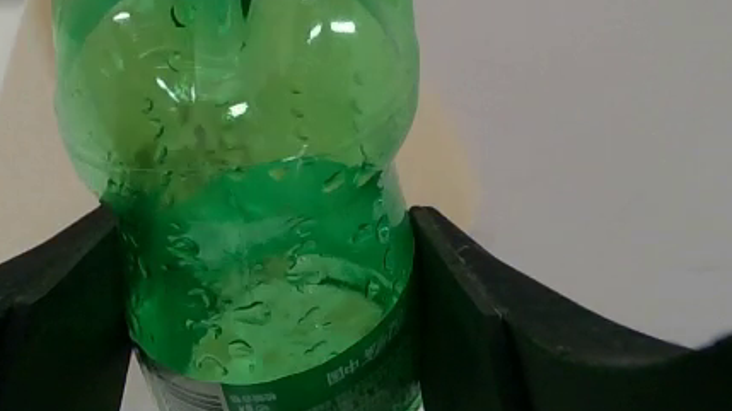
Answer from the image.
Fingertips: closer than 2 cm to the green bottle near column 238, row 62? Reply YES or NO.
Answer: NO
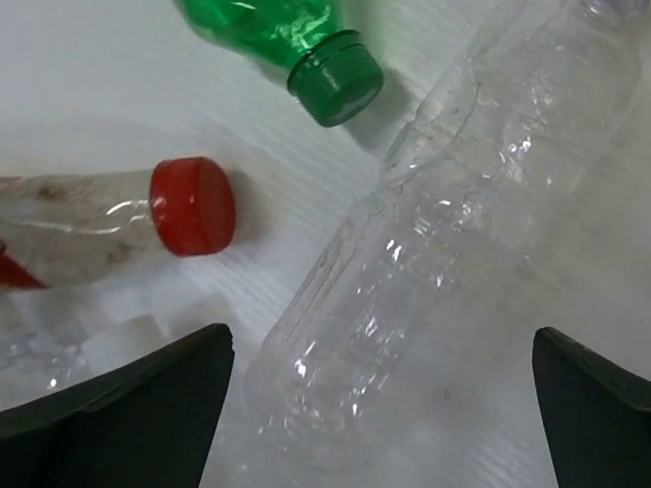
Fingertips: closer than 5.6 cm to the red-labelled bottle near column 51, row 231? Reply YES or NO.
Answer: NO
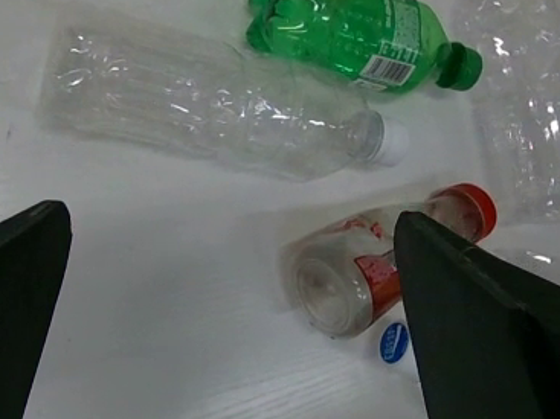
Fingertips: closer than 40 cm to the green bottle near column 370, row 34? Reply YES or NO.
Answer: YES
